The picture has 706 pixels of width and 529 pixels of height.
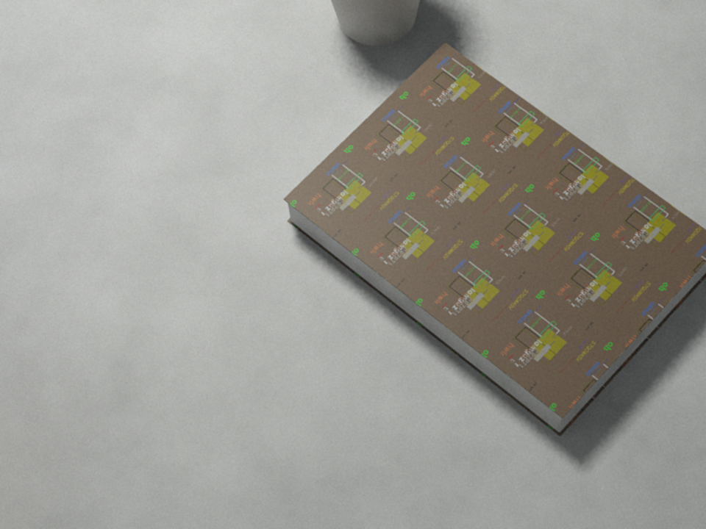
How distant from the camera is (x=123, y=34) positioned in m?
1.40

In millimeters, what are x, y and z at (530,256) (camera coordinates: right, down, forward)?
(117, -5, 1266)

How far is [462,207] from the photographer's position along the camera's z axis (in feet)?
4.22

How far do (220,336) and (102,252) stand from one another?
107 millimetres

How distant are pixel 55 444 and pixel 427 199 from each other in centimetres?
29.6

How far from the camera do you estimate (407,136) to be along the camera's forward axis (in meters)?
1.31

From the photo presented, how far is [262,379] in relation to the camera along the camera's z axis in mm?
1271

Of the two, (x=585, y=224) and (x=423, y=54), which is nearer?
(x=585, y=224)

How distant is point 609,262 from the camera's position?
49.66 inches

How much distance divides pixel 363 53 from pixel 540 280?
0.775 ft

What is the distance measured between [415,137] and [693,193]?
0.20 m

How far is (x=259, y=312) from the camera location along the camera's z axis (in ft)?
4.25

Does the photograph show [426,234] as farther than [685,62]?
No

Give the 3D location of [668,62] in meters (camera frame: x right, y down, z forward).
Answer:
(0.225, -0.144, 1.367)

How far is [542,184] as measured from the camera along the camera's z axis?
4.235 feet

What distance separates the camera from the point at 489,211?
4.211 feet

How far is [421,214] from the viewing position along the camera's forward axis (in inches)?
50.59

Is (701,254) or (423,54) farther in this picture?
(423,54)

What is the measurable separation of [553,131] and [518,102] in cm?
3.3

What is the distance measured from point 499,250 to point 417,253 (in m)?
0.06

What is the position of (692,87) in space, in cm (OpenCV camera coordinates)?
(24.0, -12.6, 135.7)
